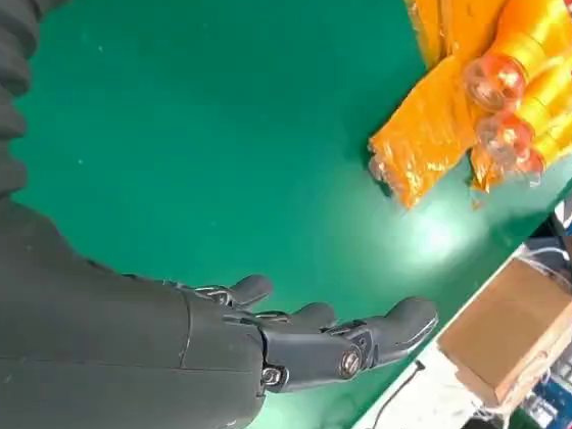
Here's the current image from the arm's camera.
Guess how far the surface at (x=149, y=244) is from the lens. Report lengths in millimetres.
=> Depth: 337 millimetres.
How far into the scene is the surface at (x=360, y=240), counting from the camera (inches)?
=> Depth: 18.9 inches.
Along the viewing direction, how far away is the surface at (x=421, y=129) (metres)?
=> Approximately 0.411 metres.
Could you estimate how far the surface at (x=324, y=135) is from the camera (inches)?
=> The surface at (x=324, y=135) sits about 14.7 inches away.
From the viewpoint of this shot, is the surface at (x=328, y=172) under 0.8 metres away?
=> Yes
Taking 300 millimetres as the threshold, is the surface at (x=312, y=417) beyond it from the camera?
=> Yes
